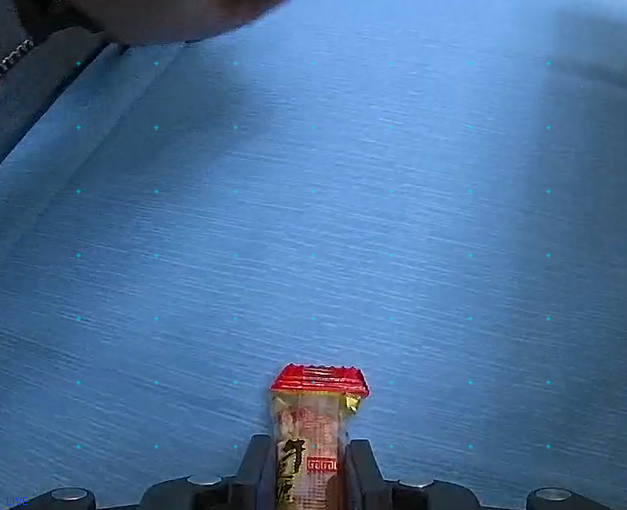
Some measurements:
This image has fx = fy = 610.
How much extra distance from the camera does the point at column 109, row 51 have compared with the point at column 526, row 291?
14.7 centimetres
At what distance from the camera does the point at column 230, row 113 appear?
28.3 centimetres
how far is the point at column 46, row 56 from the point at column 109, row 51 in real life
5.0 centimetres
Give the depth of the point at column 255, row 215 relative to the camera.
23.6 centimetres
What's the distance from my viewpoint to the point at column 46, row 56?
30.9 centimetres
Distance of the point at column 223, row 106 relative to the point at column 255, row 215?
7.8 centimetres
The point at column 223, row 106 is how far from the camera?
28.7 centimetres
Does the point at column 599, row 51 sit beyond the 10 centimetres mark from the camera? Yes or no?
yes
